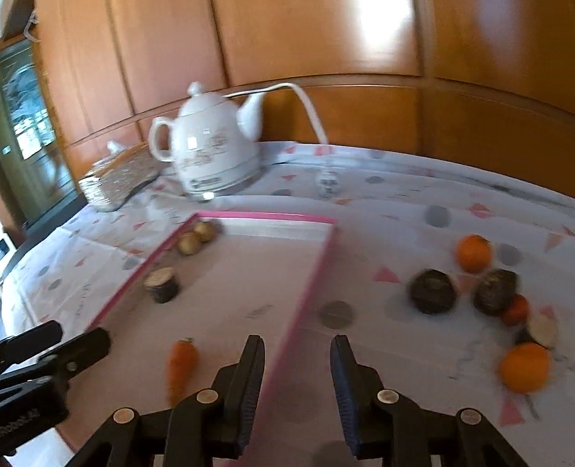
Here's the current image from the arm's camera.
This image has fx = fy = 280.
From the lens, the surface at (241, 33) is about 43.9 centimetres away.
The estimated depth of the surface at (108, 448) from the camera is 4.7 centimetres.
The distance between the camera and the surface at (533, 196) comes out to 32.0 centimetres.
Comparing the surface at (263, 78) and the surface at (298, 358), the more distant object is the surface at (263, 78).
The depth at the surface at (187, 385) is 18.0 centimetres.
